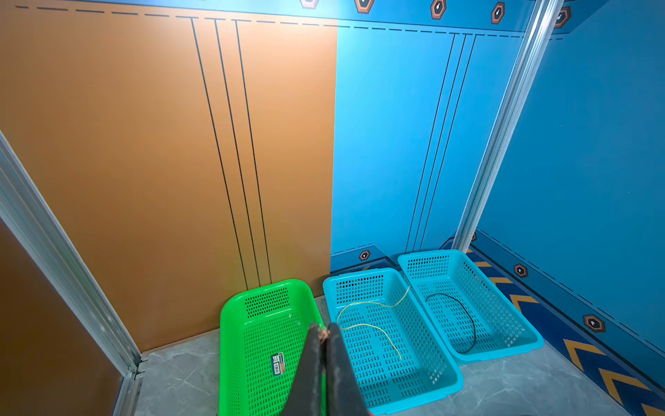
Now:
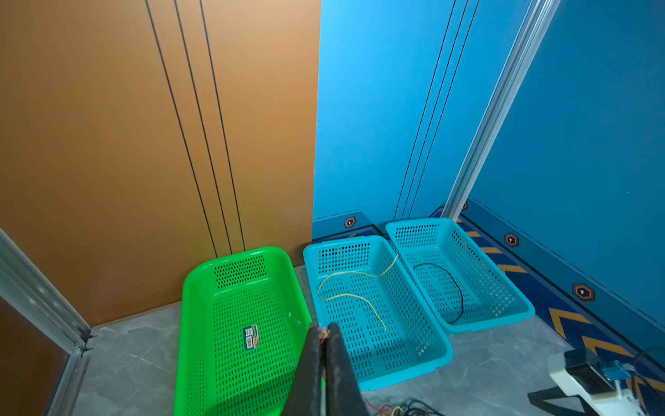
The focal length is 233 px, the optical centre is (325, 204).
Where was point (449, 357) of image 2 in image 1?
[460, 384]
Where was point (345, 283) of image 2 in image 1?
[362, 313]
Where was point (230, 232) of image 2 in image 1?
[259, 268]
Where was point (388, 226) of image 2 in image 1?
[400, 258]
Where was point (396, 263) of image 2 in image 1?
[408, 294]
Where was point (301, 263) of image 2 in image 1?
[321, 294]
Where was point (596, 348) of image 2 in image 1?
[614, 381]
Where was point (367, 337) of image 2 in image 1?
[383, 366]
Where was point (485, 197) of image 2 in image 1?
[492, 229]
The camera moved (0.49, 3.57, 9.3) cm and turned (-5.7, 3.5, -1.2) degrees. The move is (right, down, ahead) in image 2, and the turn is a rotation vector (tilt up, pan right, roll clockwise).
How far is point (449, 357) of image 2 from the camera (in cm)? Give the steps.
Match in image 1: (460, 384)
Lens distortion: small, but non-square pixels can throw off triangulation
Depth ~ 46.7 cm
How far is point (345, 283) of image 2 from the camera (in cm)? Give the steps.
Match in image 1: (362, 313)
Lens distortion: small
Corrected for the turn = (362, 313) rotated by (5.7, -3.5, 1.2) degrees = (344, 286)
Shift in y = 286 - 283 = 3 px, too small to triangulate
Depth ~ 70.7 cm
